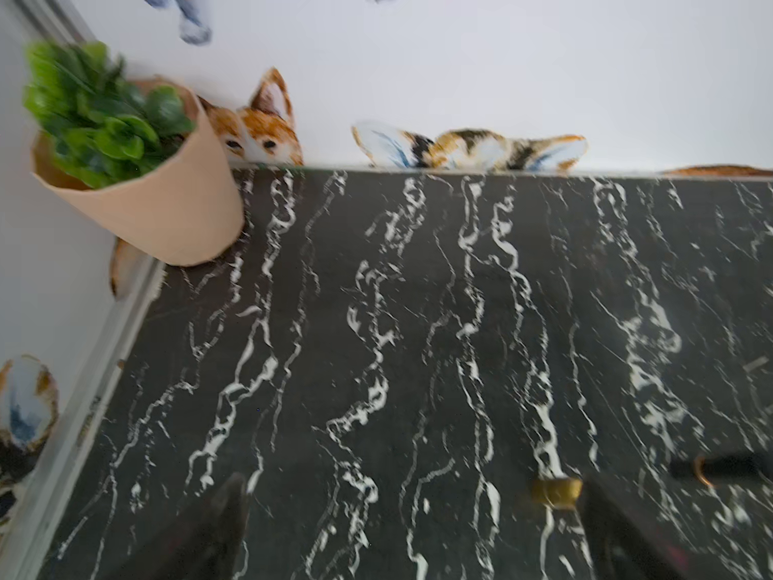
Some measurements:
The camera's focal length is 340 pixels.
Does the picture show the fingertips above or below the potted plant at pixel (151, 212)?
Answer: Below.
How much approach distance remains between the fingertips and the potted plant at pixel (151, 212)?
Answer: 22.6 cm.
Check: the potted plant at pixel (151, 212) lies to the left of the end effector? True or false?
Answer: True.
